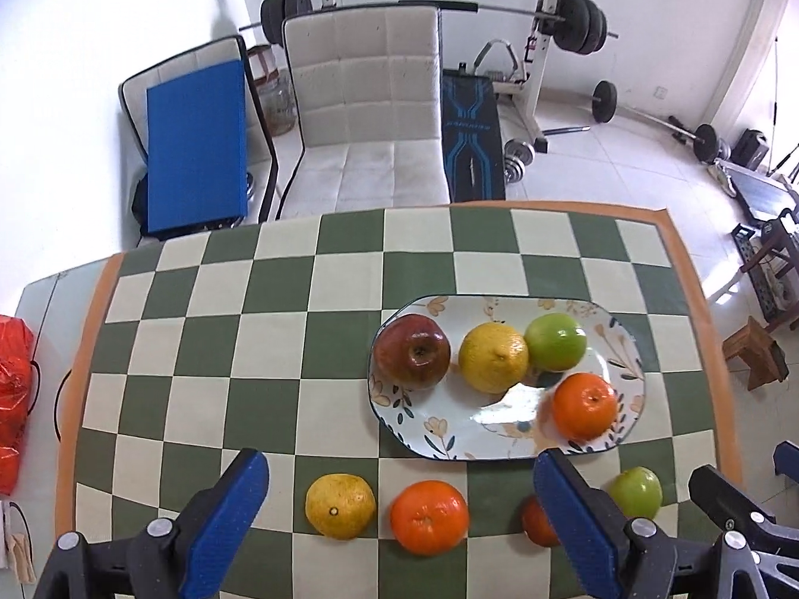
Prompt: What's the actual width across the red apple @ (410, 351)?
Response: roughly 2.5 inches

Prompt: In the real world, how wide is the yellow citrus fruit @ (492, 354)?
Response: roughly 2.3 inches

